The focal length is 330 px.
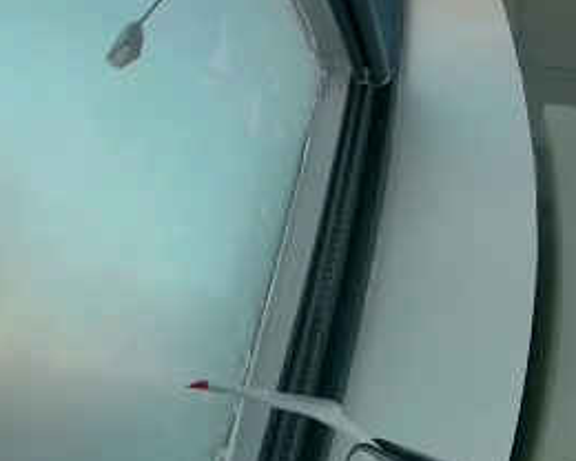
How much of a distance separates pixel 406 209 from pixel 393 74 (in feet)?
0.94

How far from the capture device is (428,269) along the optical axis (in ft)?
1.68

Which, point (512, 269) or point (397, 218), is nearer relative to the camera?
point (512, 269)

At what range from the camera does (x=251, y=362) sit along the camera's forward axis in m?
0.43

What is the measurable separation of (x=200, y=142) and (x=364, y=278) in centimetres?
31.7

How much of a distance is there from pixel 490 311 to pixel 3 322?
55.5cm

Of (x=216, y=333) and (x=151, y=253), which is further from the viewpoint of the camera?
(x=216, y=333)

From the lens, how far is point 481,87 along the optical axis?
0.64m

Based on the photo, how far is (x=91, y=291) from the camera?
0.23m

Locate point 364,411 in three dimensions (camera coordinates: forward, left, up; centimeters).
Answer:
(43.9, -11.9, -25.6)

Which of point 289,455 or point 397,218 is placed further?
point 397,218

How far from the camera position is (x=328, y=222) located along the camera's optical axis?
50.8 cm

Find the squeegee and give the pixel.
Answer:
(278, 404)

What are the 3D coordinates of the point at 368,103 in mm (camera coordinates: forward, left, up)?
(615, -143, 229)

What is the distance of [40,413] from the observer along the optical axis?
175 millimetres

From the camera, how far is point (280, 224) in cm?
50.8

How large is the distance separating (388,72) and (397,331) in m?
0.47

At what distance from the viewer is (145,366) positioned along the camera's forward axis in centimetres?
26.9
